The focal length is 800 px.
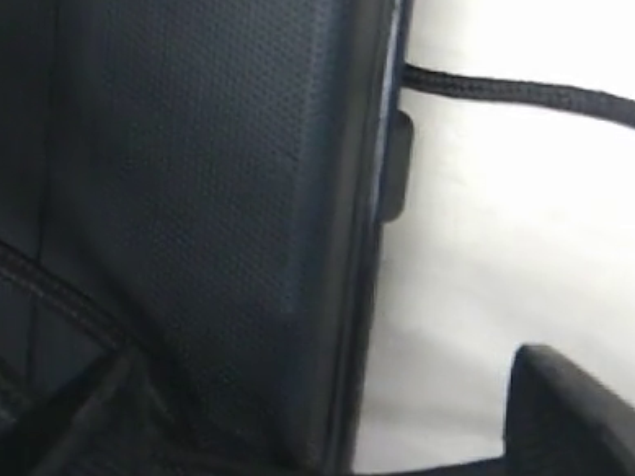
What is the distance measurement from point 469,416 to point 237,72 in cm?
11.6

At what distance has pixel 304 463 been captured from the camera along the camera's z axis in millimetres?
190

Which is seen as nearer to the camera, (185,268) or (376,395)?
(185,268)

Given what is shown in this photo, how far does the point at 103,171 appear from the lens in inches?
7.75

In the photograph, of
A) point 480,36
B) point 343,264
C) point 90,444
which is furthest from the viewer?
point 480,36

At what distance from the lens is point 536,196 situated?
0.722ft

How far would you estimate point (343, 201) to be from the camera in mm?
183

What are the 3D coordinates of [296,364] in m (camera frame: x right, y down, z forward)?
(-0.005, 0.030, 0.189)

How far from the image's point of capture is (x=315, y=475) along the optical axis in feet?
0.616

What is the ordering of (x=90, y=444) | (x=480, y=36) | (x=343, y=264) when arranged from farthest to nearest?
(x=480, y=36), (x=343, y=264), (x=90, y=444)

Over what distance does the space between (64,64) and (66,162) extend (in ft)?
0.079

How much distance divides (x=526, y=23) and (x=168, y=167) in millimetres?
105

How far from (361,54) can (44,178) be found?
0.086 meters

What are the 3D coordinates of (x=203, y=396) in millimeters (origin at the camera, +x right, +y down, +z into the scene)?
(-27, 38, 194)

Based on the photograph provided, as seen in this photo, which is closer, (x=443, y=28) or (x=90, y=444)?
(x=90, y=444)

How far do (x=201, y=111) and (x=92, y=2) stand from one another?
0.039m

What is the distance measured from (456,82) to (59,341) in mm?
127

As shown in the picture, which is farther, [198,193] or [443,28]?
[443,28]

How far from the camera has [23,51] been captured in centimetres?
20.1

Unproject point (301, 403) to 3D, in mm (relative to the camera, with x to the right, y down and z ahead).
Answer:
(-4, 39, 190)

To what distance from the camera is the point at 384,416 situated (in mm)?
237

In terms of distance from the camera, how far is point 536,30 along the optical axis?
21.8cm

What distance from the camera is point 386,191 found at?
0.192 metres
